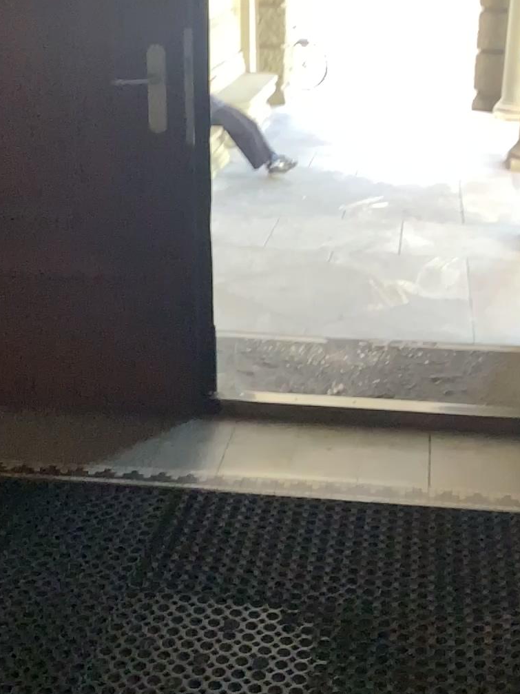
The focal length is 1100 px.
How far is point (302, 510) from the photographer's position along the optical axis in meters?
2.90

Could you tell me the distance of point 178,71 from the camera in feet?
10.2

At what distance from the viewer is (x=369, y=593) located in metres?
2.57

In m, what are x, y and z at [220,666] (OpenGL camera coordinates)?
(-0.08, -0.67, -2.32)

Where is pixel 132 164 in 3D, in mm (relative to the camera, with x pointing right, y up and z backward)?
(-373, 534, -3235)

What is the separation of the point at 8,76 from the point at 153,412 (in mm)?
1090

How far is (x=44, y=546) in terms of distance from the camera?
9.10 feet

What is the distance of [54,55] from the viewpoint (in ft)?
10.4

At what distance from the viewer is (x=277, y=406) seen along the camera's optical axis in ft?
11.5

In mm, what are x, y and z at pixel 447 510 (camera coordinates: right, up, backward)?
(497, -434, -2901)

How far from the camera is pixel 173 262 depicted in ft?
10.8

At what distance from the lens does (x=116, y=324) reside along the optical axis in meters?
3.42

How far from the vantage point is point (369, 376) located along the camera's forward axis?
3.66 meters
